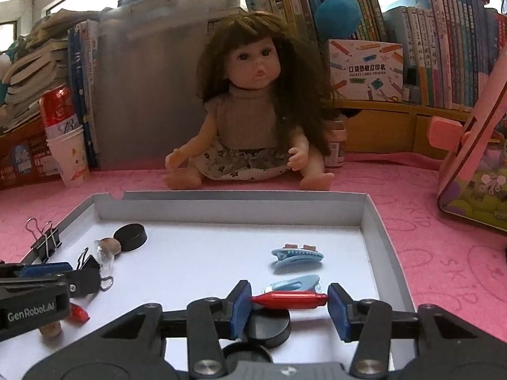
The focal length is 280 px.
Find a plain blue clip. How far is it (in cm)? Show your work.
Pixel: (303, 283)
Edges: (271, 284), (318, 283)
Size in the image = √((318 - 271)² + (284 - 283)²) = 47 px
Real size ≈ 3.2 cm
Distance from the camera = focal length · real size / size in the image = 280 · 3.2 / 47 = 19.1 cm
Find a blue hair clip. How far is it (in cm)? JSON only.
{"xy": [289, 254], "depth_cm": 20.9}
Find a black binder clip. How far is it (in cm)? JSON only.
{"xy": [51, 244], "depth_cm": 19.4}
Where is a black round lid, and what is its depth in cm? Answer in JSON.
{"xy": [132, 236], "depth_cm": 22.7}
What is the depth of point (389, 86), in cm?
37.4
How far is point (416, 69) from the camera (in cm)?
35.9
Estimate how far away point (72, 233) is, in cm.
22.4
